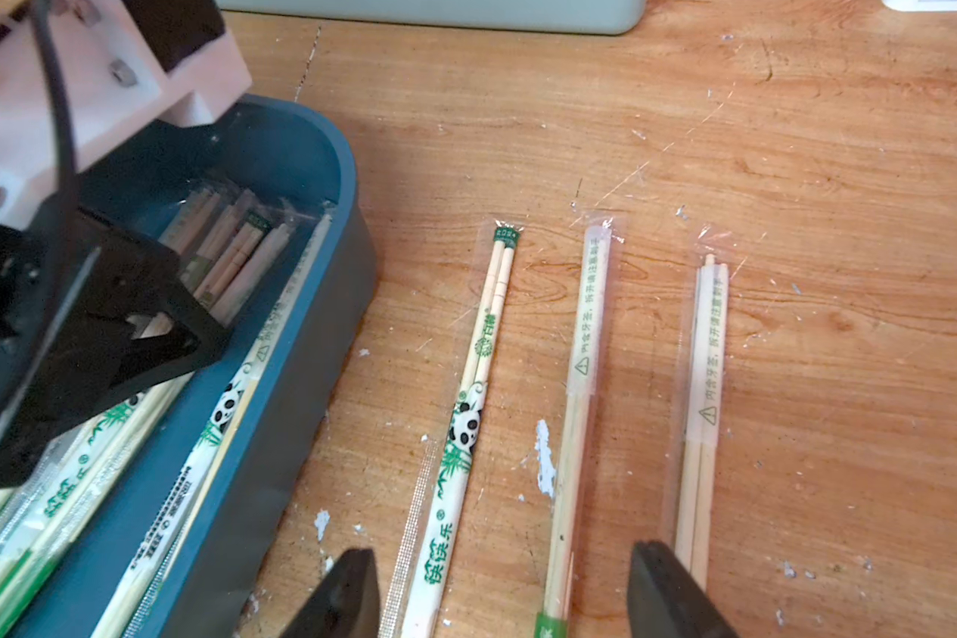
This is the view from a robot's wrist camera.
Prompt: Up or down in my own frame, to aim at the shallow dark blue plastic tray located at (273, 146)? Return JSON.
Response: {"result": "up"}

Prompt: Estimate how much forward motion is left before the fingertips draw level with the shallow dark blue plastic tray. I need it in cm. Return JSON.
Response: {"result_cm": 17}

Prompt: Which way is the shallow dark blue plastic tray, left or right of the gripper jaws? Return JSON.
Response: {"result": "left"}

